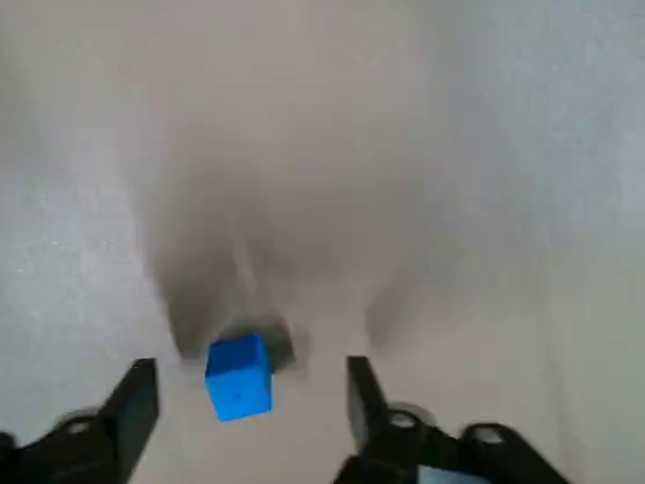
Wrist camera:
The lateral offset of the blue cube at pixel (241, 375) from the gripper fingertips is 0.4 centimeters left.
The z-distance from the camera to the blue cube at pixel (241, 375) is 14.6 centimeters.
